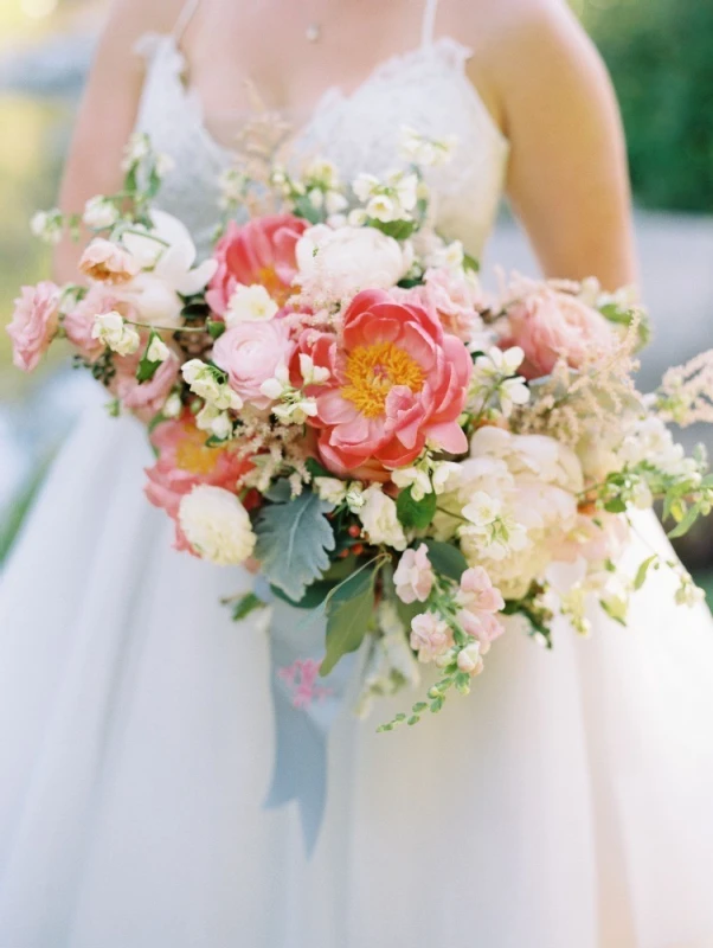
Prompt: How long would a straight line from point (218, 455) to the pale blue ribbon seen at (307, 717) be?
[A] 35.2 cm [B] 51.3 cm [C] 24.2 cm [D] 16.6 cm
Response: [C] 24.2 cm

Prompt: Is point (383, 500) at less than 180 cm from the camera?
[A] No [B] Yes
Response: [B] Yes

Prompt: What's the camera's distance to the pale blue ribbon seen at (307, 717)?
[A] 228.4 cm [B] 23.9 cm [C] 50.7 cm [D] 107.6 cm
Response: [D] 107.6 cm

Prompt: How far away does the lace bodice sit from the point where this was shot?
[A] 29.9 cm [B] 59.8 cm [C] 119.3 cm [D] 15.0 cm
Response: [C] 119.3 cm

Prompt: What's the camera's distance to point (676, 743)?
[A] 178.3 cm [B] 113.5 cm
Response: [B] 113.5 cm

Prompt: How far from the lace bodice seen at (340, 134) is point (676, 743)?
[A] 30.5 cm [B] 110.0 cm [C] 57.9 cm [D] 208.9 cm
Response: [C] 57.9 cm

